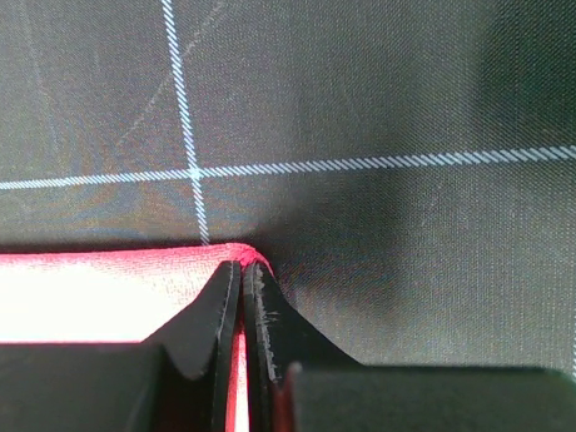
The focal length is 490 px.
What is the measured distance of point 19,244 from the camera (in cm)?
18.9

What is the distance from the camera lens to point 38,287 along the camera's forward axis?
182mm

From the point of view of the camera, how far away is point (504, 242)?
12.7 cm

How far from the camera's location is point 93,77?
153 mm

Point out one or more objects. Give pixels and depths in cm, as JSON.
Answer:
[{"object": "towel", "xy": [10, 294], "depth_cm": 18.9}]

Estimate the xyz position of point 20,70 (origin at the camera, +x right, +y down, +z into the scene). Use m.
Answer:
(-0.093, -0.050, 0.162)

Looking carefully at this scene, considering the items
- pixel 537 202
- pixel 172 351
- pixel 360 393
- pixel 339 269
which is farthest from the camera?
pixel 339 269

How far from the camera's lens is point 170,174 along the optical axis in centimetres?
15.5

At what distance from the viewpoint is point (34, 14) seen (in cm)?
15.3

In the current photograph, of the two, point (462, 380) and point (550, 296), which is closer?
point (462, 380)

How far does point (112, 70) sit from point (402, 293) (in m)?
0.11

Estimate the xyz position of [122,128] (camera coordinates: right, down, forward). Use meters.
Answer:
(-0.054, -0.028, 0.155)

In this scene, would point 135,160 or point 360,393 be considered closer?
point 360,393

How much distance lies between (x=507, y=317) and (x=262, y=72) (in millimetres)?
92

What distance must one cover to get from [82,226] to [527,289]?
14.4cm

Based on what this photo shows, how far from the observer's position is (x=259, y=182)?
0.475 feet

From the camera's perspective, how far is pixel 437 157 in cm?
12.6
